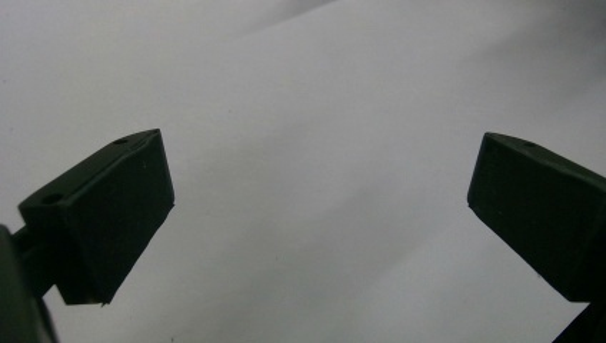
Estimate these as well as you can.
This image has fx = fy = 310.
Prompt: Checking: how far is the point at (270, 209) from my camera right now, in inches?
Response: 6.7 in

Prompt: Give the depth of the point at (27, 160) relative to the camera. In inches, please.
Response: 7.2 in

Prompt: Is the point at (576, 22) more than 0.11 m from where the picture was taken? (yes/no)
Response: yes

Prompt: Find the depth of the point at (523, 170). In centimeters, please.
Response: 7.2 cm

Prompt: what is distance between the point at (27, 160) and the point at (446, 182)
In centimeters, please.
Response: 24.8 cm

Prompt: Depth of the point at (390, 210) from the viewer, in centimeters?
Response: 17.2 cm

